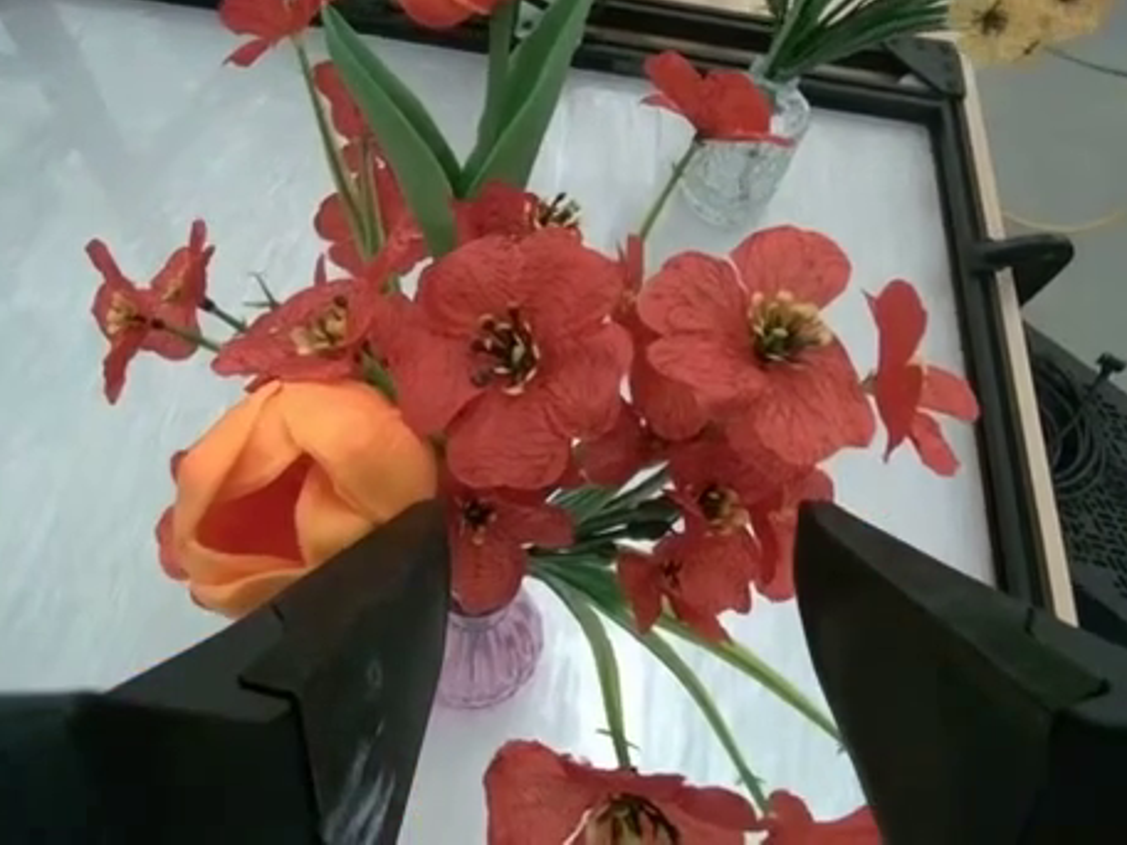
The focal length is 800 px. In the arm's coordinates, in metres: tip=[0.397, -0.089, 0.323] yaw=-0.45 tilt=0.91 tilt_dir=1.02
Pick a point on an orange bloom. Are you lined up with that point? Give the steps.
Orange bloom: at (285, 490)
Spot straight below the gripper: (495, 788)
Error right in the picture: about -0.044 m
Error up in the picture: about -0.001 m
Picture right, in the arm's axes = (cos(yaw), sin(yaw)) = (cos(-0.45), sin(-0.45)) = (0.900, -0.435)
Picture up, in the arm's axes = (-sin(yaw), cos(yaw)) = (0.435, 0.900)
Move = error right * picture right + error up * picture up = -0.044 * (0.900, -0.435) + (-0.001) * (0.435, 0.900) = (-0.040, 0.018) m
Goal = tip + move = (0.397, -0.089) + (-0.040, 0.018) = (0.357, -0.071) m
Length of the move = sqrt((-0.040)^2 + 0.018^2) = 0.044 m
Lined up (within 0.02 m)? 0.044 >= 0.02, so no
